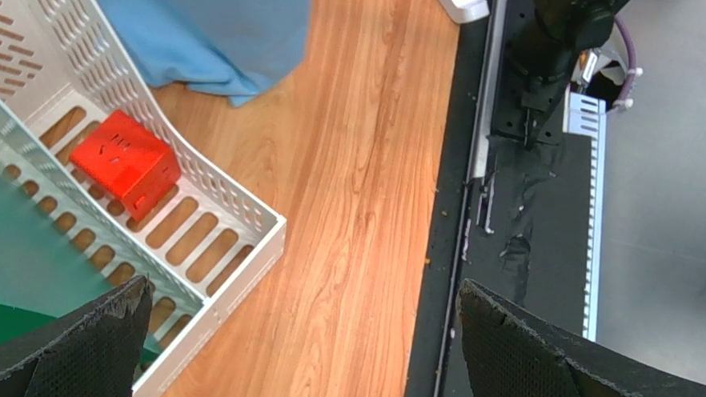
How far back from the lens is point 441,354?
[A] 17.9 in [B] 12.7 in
A
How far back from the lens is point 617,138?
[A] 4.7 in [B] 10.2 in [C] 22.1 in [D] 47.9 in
C
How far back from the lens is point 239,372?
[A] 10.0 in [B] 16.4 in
B
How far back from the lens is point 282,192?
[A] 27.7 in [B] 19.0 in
B
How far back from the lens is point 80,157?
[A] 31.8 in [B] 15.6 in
B
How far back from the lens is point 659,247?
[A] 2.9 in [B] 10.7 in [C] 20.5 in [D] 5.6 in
C
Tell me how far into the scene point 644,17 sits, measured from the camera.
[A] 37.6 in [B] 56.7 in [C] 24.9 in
C
